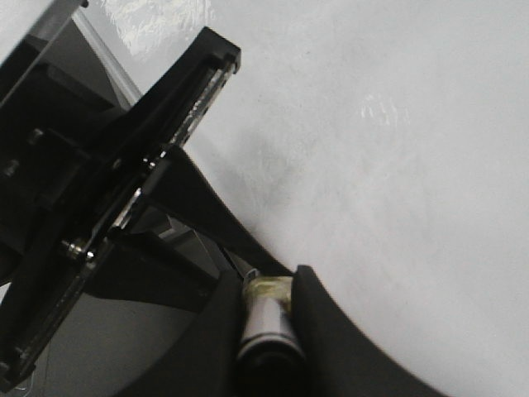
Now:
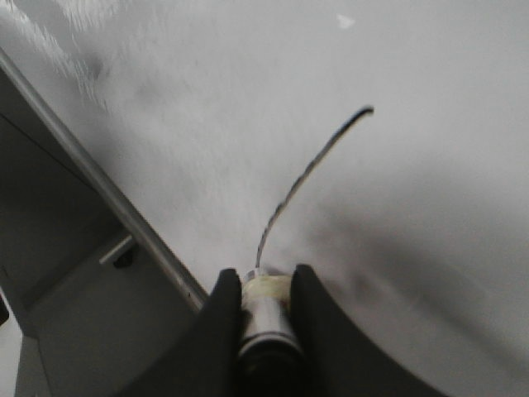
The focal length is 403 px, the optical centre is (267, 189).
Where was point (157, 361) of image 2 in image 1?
on the gripper
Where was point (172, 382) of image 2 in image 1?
on the gripper
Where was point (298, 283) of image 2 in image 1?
on the gripper
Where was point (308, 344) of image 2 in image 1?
on the gripper
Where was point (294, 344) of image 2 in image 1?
on the gripper
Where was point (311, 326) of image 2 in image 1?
on the gripper
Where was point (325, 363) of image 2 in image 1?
on the gripper
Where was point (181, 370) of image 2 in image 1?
on the gripper
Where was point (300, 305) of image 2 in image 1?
on the gripper
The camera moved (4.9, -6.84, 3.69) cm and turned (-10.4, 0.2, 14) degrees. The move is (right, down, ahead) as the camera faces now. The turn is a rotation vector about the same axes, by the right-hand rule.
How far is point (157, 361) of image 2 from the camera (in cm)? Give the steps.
Same point in image 1: it moves with the camera, so can't triangulate
Estimated depth: about 7.0 cm
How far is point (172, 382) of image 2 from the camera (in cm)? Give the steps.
Same point in image 1: it moves with the camera, so can't triangulate
Estimated depth: about 6.4 cm
